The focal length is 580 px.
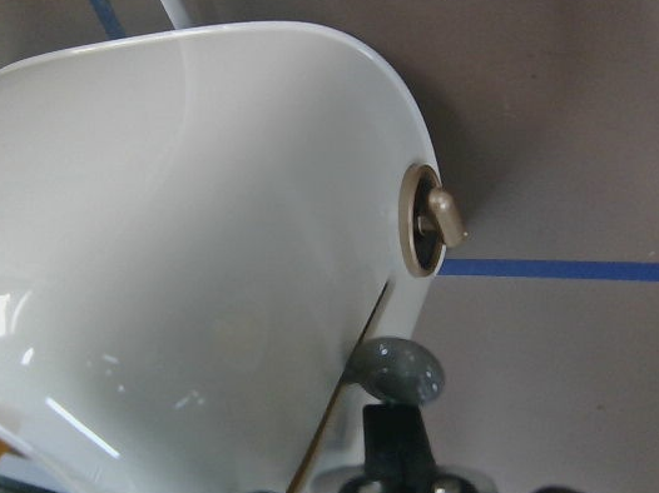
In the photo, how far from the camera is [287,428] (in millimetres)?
140

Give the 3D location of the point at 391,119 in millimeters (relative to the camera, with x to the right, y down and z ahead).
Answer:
(21, -43, 192)

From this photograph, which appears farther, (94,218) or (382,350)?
(382,350)

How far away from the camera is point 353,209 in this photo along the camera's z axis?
0.548 feet

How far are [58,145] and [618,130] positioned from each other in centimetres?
17.7

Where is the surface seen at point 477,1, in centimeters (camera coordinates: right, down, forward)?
(4.9, -8.1, 18.7)

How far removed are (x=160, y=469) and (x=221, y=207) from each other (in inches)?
2.25

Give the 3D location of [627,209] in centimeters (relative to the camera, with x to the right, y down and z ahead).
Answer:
(11.3, -1.4, 21.5)

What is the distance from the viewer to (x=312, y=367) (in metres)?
0.15

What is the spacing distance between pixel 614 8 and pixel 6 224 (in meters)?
0.18

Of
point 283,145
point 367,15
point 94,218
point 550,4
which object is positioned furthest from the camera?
point 367,15

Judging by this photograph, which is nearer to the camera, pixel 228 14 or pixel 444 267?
pixel 228 14

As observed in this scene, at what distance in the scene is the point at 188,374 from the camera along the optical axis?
12.1 cm

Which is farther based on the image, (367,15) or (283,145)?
(367,15)

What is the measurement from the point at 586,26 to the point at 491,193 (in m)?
0.07

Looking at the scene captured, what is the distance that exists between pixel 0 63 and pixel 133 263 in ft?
0.76

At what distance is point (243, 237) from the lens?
13.6cm

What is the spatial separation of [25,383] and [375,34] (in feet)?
0.52

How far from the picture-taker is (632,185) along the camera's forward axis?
20.8 cm

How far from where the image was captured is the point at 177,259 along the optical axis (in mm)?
125

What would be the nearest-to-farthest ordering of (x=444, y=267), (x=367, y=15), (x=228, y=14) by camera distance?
1. (x=367, y=15)
2. (x=228, y=14)
3. (x=444, y=267)

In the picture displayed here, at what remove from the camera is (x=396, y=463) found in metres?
0.13

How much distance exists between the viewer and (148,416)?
0.12 m
